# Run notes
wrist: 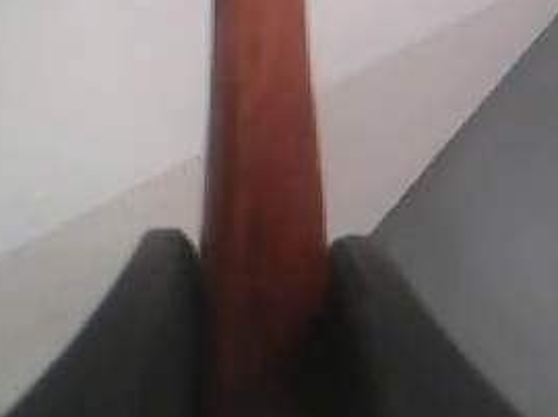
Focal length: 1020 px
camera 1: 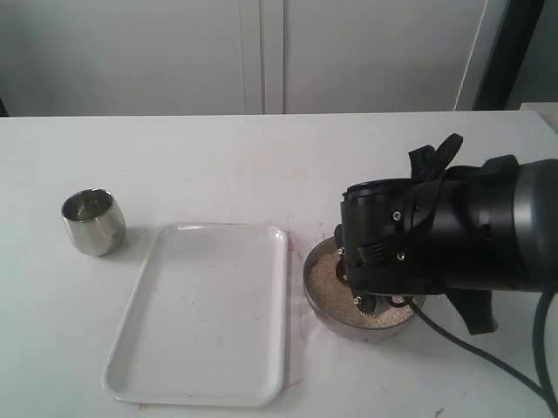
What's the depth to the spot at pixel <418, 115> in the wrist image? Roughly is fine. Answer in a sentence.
The camera's distance to the spot at pixel <418, 115> in the wrist image comes out to 29 in.
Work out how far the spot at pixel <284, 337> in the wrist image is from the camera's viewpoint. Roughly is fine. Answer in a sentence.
The spot at pixel <284, 337> in the wrist image is at a depth of 4 in.
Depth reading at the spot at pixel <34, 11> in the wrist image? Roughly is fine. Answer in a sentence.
Relative to the camera, the spot at pixel <34, 11> in the wrist image sits at a depth of 12 in.
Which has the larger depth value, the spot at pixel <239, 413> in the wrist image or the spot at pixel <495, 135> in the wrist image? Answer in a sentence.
Of the spot at pixel <239, 413> in the wrist image and the spot at pixel <495, 135> in the wrist image, the more remote from the camera is the spot at pixel <495, 135> in the wrist image.
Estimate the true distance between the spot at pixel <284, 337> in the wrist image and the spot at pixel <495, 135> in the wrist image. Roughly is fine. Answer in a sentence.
Between the spot at pixel <284, 337> in the wrist image and the spot at pixel <495, 135> in the wrist image, the distance is 42 in.
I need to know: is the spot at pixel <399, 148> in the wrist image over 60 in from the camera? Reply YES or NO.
NO
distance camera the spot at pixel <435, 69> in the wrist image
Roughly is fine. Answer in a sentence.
The distance from the camera to the spot at pixel <435, 69> in the wrist image is 26 in.
